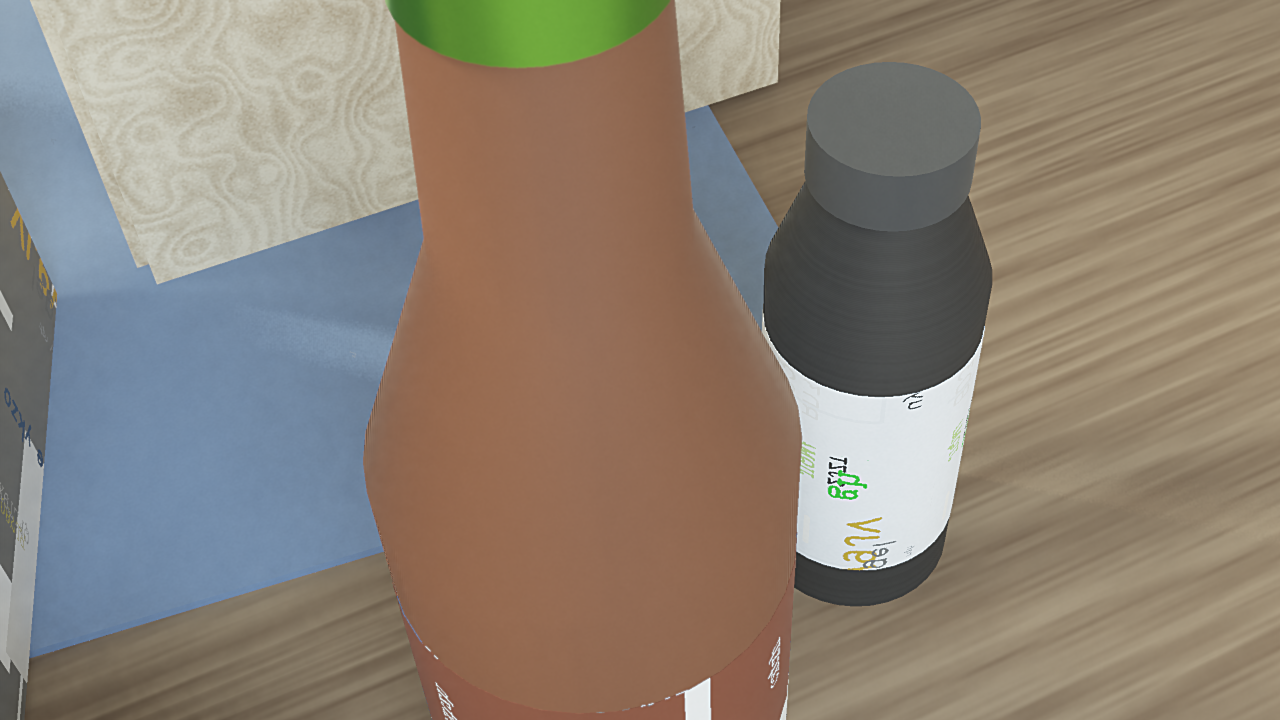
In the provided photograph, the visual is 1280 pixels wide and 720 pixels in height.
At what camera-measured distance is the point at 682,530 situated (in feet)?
0.648

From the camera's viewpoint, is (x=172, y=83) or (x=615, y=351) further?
(x=172, y=83)

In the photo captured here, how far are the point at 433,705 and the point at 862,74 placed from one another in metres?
0.133

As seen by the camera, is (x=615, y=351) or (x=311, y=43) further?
(x=311, y=43)

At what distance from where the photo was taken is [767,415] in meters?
0.206

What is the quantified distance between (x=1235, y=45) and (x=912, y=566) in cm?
22.2

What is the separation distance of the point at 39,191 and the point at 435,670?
0.283 m

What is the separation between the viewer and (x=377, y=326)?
418 millimetres

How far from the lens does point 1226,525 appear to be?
1.215 ft

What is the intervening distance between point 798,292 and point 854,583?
0.279 ft

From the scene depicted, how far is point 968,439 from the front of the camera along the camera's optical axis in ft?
1.277

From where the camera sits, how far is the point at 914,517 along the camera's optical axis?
1.108 feet

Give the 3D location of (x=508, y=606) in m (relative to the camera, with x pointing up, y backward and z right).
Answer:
(-0.031, -0.201, -0.016)

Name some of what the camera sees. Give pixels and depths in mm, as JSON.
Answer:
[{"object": "bottle", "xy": [879, 325], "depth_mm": 291}]

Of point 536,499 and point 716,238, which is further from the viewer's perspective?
point 716,238

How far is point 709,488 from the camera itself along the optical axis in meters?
0.198

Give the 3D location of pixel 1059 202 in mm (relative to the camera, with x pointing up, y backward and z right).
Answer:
(43, -441, 115)

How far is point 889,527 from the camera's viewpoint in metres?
0.337
